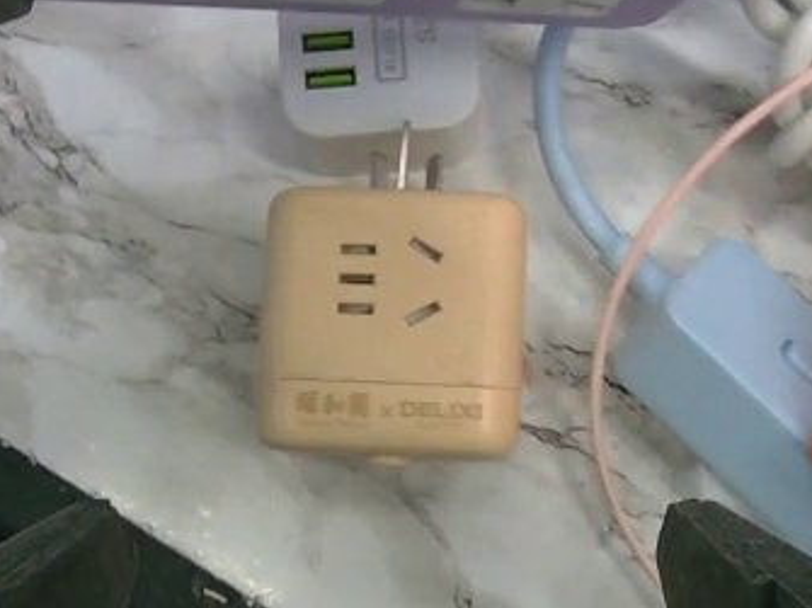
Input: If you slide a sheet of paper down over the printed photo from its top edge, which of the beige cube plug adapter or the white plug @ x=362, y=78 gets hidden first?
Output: the white plug
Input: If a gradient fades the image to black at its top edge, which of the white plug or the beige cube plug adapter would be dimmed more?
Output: the white plug
